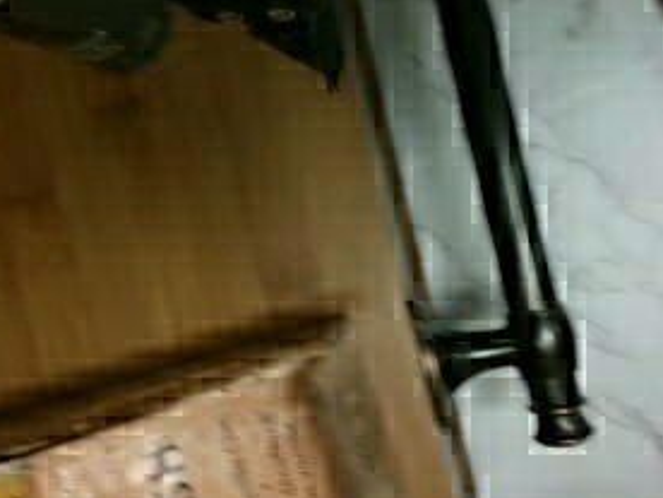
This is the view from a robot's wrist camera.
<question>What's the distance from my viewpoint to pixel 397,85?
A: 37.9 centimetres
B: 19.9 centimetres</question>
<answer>A</answer>
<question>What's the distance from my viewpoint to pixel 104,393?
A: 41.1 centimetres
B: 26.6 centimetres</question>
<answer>B</answer>
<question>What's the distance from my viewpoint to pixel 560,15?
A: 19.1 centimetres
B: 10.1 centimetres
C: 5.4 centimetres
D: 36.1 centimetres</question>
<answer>D</answer>
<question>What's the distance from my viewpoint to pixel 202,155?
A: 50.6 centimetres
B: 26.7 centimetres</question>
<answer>B</answer>
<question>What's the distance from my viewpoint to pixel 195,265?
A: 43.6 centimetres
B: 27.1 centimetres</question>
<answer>B</answer>
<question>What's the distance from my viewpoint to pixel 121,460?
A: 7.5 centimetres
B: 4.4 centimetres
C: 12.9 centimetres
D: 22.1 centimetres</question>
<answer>D</answer>
